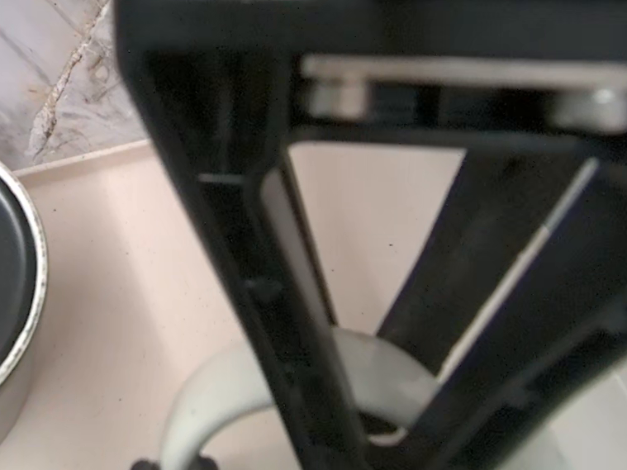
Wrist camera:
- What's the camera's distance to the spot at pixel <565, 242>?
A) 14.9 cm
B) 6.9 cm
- B
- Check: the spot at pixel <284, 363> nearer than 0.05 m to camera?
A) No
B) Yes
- A
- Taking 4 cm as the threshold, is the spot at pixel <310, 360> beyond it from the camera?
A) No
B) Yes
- B
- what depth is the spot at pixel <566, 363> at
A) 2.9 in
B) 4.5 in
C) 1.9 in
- A
